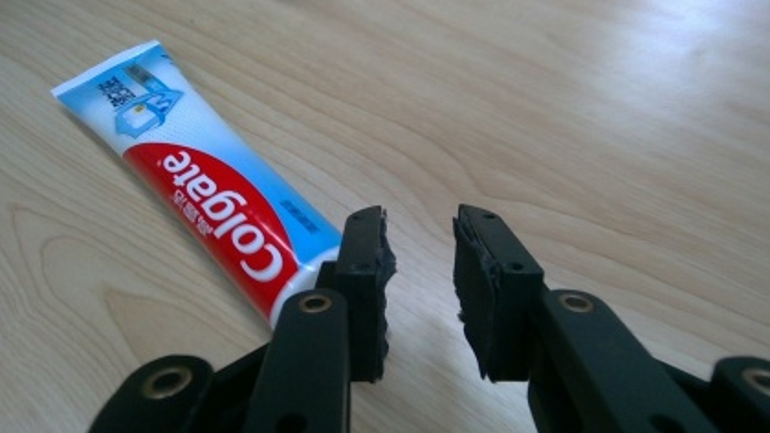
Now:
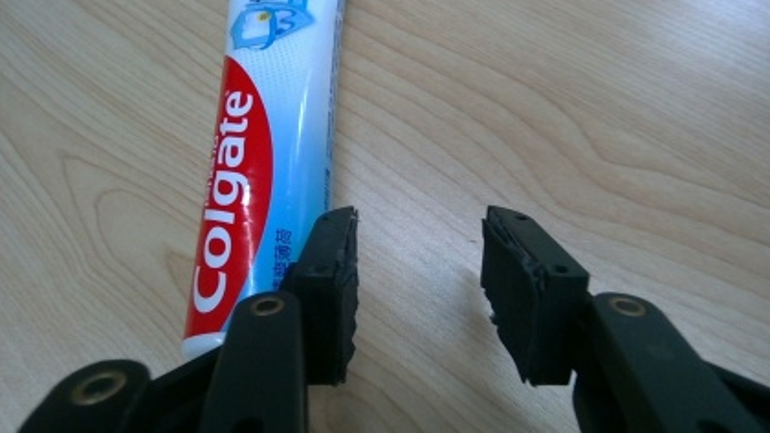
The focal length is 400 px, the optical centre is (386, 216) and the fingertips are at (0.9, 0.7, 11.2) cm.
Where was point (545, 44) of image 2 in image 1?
[439, 102]
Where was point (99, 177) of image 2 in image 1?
[46, 225]
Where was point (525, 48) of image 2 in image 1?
[423, 105]
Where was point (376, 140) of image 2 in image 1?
[297, 184]
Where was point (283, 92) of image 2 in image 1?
[212, 138]
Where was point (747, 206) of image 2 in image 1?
[595, 228]
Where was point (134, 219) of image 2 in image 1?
[77, 261]
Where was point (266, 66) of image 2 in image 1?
[176, 131]
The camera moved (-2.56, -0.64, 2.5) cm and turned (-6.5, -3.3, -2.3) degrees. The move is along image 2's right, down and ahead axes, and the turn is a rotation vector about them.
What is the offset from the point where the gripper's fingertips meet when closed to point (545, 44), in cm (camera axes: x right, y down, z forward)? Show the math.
Same point in image 1: (439, 102)
Lens distortion: small
With the camera's turn undone = (439, 102) rotated by (6.5, 3.3, 2.3) degrees = (471, 52)
Shift in x = 471 - 545 = -74 px
Pixels from centre = 471 - 386 = 85 px
Depth = (focal length · move right - pixels from centre · move ahead) / shift = (400 · (-2.56) - 85 · 2.5) / (-74) = (-1024 - 212.5) / (-74) = -1236.5 / (-74) = 16.7 cm
Right of the camera = (x - centre x) · depth / focal length = (545 - 386) · 16.7 / 400 = 6.6 cm
Down from the camera = (y - centre y) · depth / focal length = (44 - 216) · 16.7 / 400 = -7.2 cm
From the fingertips = (right, down, depth) - fingertips = (6.6, -7.2, 16.7) - (0.9, 0.7, 11.2) = (5.7, -7.9, 5.5) cm
If I closed now, would that point be between the fingertips? no
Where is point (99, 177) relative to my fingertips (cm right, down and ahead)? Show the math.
Same point in image 1: (46, 225)
Lens distortion: small, but there's too little parallax to triangulate reliably
Depth by eye ≈ 16.1 cm
Right of the camera = (x - centre x) · depth / focal length = (99 - 386) · 16.1 / 400 = -11.6 cm
Down from the camera = (y - centre y) · depth / focal length = (177 - 216) · 16.1 / 400 = -1.6 cm
From the fingertips = (right, down, depth) - fingertips = (-11.6, -1.6, 16.1) - (0.9, 0.7, 11.2) = (-12.5, -2.3, 4.9) cm
If I closed now, would that point be between the fingertips? no
